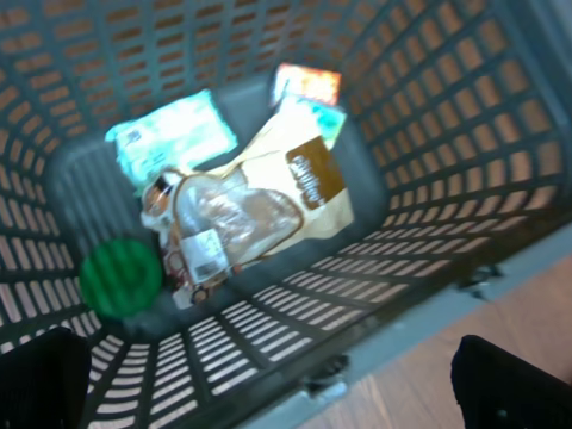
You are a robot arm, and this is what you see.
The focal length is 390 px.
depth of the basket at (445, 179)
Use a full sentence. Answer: Looking through the camera, the basket at (445, 179) is about 38.7 centimeters away.
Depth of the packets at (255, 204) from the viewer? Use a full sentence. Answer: From the lens, the packets at (255, 204) is about 39.4 centimeters away.
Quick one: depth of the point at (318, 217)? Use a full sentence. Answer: The point at (318, 217) appears at a camera distance of 42.4 centimeters.
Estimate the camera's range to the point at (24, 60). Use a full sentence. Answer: The point at (24, 60) lies at roughly 26.0 centimeters from the camera.
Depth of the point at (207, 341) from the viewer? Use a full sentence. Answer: In camera coordinates, the point at (207, 341) has a depth of 31.1 centimeters.
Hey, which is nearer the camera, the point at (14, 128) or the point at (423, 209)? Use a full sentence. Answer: Weighing the point at (14, 128) against the point at (423, 209) for camera distance, the nearer is the point at (14, 128).
